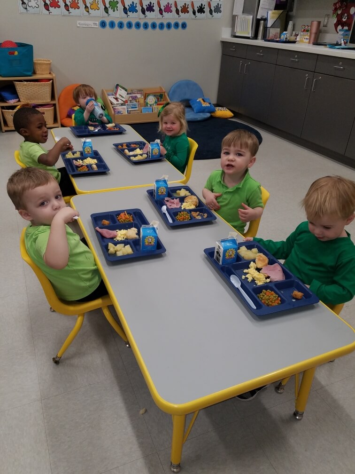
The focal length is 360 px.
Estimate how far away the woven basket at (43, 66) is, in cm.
427.7
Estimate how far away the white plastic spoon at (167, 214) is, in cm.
147.9
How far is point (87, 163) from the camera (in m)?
1.907
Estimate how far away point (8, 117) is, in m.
4.250
